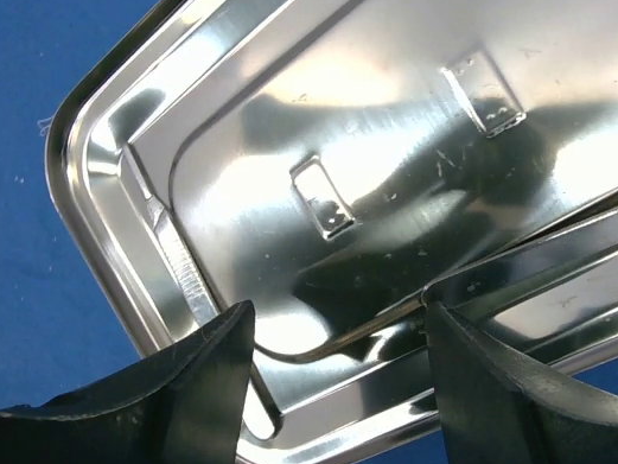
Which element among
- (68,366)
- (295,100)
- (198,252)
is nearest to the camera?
(295,100)

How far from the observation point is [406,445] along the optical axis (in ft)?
0.505

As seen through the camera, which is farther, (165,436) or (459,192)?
(459,192)

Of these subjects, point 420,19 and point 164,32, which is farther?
point 164,32

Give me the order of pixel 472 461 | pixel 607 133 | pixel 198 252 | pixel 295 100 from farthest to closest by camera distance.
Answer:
pixel 198 252 > pixel 295 100 > pixel 607 133 > pixel 472 461

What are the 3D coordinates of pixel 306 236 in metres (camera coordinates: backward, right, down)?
(-0.158, -0.001, 0.002)

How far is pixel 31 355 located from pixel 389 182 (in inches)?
7.18

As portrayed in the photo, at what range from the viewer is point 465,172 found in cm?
13.5

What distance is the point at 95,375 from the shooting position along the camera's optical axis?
20.4 centimetres

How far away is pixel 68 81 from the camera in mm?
189

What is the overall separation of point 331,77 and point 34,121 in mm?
128

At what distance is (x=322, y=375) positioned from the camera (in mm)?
162

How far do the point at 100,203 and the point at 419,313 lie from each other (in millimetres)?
129

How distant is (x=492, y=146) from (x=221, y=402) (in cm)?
10.0

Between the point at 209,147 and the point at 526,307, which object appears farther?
the point at 209,147

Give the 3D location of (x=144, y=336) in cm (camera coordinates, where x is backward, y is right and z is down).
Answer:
(-18.4, -6.4, 4.1)

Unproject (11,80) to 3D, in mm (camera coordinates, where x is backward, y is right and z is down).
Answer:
(-199, -120, -61)

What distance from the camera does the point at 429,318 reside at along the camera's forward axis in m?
0.139

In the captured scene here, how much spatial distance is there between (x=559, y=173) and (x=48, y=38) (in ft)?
0.625

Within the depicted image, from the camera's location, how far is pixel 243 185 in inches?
6.48

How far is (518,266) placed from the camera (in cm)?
13.0

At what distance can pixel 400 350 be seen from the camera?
15.0 centimetres

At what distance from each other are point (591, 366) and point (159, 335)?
15.0 cm
